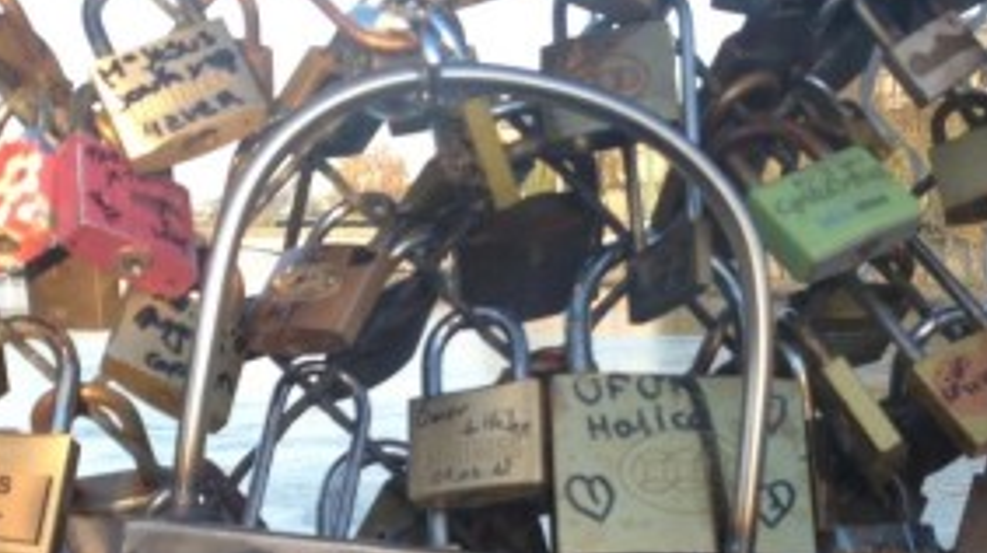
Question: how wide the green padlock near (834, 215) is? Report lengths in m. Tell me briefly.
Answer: The green padlock near (834, 215) measures 0.038 metres across.

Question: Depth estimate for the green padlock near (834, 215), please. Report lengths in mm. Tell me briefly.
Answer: The green padlock near (834, 215) has a depth from the camera of 582 millimetres.

